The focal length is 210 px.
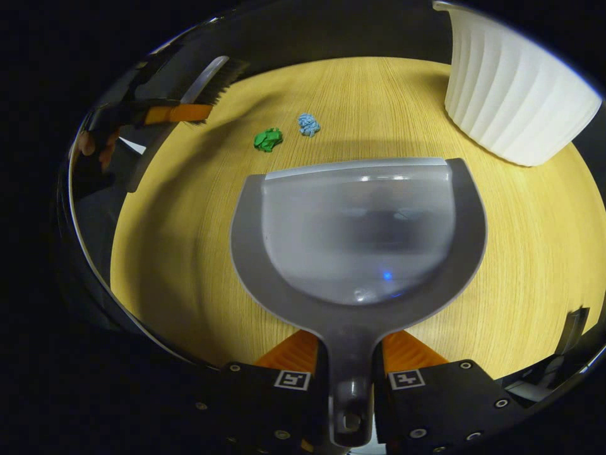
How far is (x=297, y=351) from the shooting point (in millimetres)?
90

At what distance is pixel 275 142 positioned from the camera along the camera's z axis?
0.707 ft

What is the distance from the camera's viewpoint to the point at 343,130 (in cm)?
20.6

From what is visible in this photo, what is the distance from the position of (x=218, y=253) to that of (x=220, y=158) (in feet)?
0.467

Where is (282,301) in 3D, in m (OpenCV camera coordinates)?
(-0.015, 0.057, 0.135)

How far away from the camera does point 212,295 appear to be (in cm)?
18.4

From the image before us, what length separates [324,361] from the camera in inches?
3.18

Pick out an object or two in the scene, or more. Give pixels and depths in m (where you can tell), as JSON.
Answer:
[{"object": "smaller crumpled blue paper ball", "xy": [308, 124], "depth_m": 0.199}, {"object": "grey plastic dustpan", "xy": [355, 234], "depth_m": 0.153}, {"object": "white ribbed plastic garbage bin", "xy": [512, 102]}, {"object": "pale wooden desktop", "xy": [537, 253]}, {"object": "crumpled green paper ball", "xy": [267, 140], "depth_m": 0.208}]

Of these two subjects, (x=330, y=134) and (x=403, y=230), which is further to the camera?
(x=330, y=134)

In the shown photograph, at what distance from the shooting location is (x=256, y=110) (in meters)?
0.271

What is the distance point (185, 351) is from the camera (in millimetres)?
173

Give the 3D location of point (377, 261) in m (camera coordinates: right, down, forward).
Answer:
(0.053, 0.027, 0.141)

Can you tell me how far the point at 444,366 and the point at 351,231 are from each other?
0.121 metres

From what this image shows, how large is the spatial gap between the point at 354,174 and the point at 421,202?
5.9cm

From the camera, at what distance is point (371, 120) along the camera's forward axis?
0.664ft

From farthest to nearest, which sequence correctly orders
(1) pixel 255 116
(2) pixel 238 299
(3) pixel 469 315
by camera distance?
(1) pixel 255 116 > (2) pixel 238 299 > (3) pixel 469 315

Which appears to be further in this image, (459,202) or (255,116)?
(255,116)

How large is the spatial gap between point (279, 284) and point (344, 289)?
0.159ft
